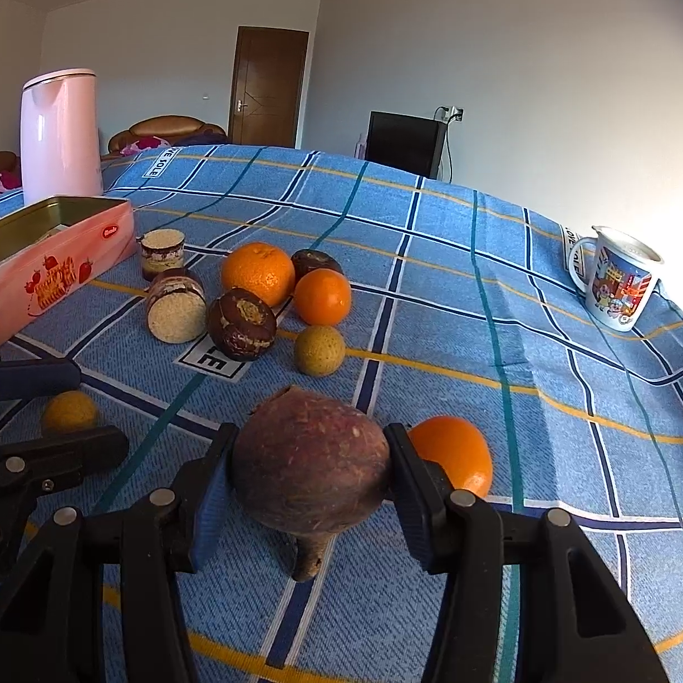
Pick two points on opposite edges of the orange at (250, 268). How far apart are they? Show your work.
Physical size ≈ 4.5 cm
Edge pixels: (225, 260), (294, 283)
Size in the image = √((294 − 225)² + (283 − 260)²) = 73 px
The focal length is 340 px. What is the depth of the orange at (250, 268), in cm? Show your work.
Depth = focal length × physical size ÷ size in the image = 340 × 4.5 ÷ 73 = 21.0 cm
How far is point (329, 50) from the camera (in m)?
2.709
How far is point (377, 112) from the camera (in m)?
1.741
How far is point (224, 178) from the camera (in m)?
0.422
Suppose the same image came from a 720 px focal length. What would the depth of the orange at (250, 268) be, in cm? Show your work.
Depth = focal length × physical size ÷ size in the image = 720 × 4.5 ÷ 73 = 44.4 cm
